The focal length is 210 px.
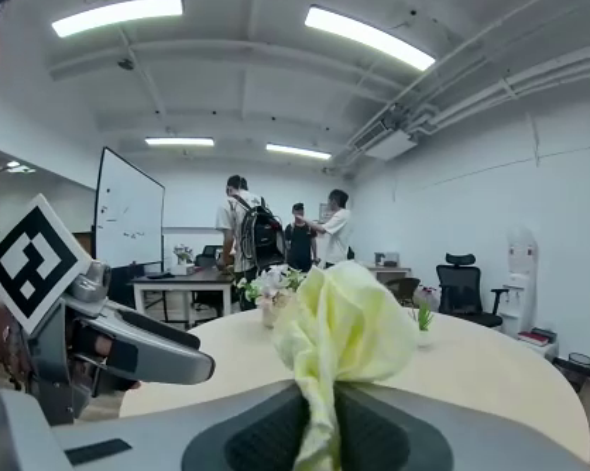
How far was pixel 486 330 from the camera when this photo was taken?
1.623 ft

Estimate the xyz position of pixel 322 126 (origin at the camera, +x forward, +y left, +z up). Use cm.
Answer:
(431.1, -52.8, 230.0)

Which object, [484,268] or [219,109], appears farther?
[219,109]

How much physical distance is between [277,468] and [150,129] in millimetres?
5691

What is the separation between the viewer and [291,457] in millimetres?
68

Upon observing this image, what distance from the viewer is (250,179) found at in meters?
5.144

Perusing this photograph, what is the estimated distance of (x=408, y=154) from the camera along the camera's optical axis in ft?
12.448

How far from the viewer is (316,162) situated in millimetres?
5452

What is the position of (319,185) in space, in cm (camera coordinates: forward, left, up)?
(558.8, -62.9, 132.1)

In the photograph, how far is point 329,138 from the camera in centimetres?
471.2

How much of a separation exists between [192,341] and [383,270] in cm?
374.1

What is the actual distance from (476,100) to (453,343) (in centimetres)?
299.6

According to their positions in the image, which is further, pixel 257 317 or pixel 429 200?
pixel 429 200

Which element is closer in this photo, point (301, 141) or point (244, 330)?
point (244, 330)

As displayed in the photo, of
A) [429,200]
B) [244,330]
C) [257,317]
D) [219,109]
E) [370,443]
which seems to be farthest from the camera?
[219,109]

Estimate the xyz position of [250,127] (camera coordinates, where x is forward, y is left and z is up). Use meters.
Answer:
(4.346, 0.943, 2.256)

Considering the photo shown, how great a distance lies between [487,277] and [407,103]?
9.556 feet

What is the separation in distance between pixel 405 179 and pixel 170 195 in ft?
16.417

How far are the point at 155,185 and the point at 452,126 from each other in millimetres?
4290

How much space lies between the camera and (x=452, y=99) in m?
2.397

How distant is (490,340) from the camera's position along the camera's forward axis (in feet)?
1.374

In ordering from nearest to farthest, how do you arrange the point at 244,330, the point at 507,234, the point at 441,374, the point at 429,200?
1. the point at 441,374
2. the point at 244,330
3. the point at 507,234
4. the point at 429,200

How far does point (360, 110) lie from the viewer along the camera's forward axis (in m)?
3.659
